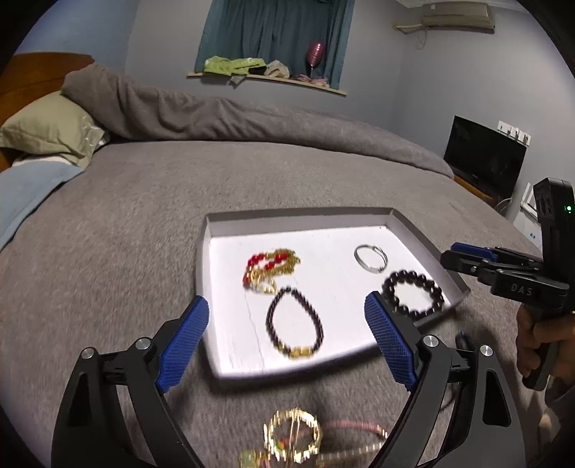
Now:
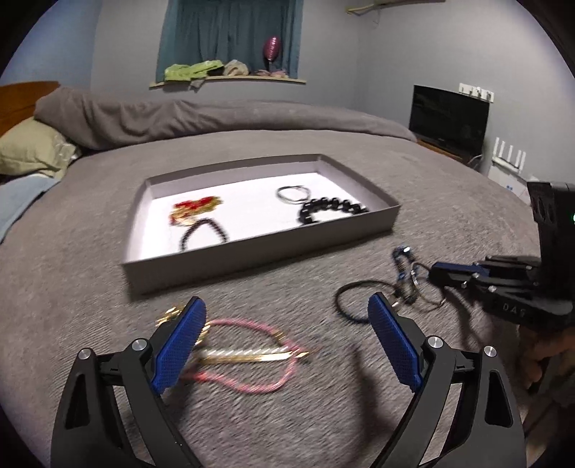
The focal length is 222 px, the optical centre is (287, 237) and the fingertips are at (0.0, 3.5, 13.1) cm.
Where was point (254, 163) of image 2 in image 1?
[328, 212]
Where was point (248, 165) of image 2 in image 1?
[321, 213]
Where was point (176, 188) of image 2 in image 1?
[240, 229]
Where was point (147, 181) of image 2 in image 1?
[207, 218]
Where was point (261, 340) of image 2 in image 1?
[367, 438]
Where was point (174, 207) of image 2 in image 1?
[248, 265]
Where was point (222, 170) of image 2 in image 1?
[293, 216]
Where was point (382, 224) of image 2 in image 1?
[451, 308]
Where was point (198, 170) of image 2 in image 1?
[266, 213]
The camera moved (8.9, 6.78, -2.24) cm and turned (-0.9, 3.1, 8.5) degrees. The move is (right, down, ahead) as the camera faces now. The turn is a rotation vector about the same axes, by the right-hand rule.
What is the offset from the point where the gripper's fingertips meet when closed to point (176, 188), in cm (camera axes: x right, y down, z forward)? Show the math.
In image 1: (240, 229)
Lens distortion: too large to triangulate
Depth ≈ 29.0 cm
Right of the camera ≈ -16.3 cm
Down from the camera ≈ -7.2 cm
Offset = (right, down, depth) − fingertips = (-16.3, -7.2, 29.0) − (0.0, 3.5, 13.1) = (-16.3, -10.7, 15.9) cm
Between the fingers? no
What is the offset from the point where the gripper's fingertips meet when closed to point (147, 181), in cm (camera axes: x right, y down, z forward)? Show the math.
In image 1: (207, 218)
Lens distortion: too large to triangulate
Depth ≈ 26.4 cm
Right of the camera ≈ -20.0 cm
Down from the camera ≈ -8.0 cm
Offset = (right, down, depth) − fingertips = (-20.0, -8.0, 26.4) − (0.0, 3.5, 13.1) = (-20.0, -11.5, 13.3) cm
Between the fingers? no
